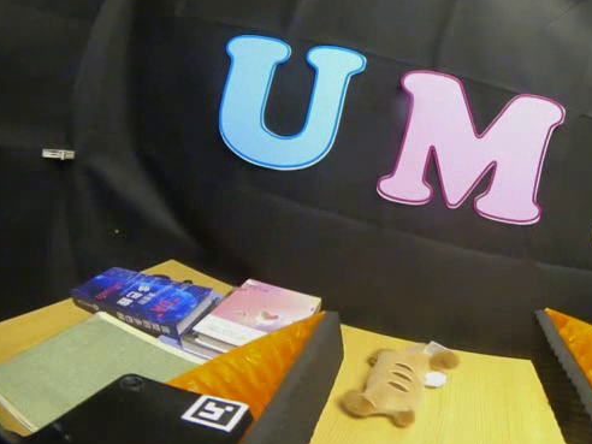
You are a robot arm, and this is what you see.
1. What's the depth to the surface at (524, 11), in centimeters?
61.1 centimeters.
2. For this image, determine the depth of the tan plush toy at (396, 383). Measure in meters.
0.557 meters.
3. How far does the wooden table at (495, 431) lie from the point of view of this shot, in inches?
18.9 inches.
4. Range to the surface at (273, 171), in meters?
0.900 meters.
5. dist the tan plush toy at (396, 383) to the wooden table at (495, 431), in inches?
7.1 inches.
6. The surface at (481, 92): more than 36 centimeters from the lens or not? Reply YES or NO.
YES.
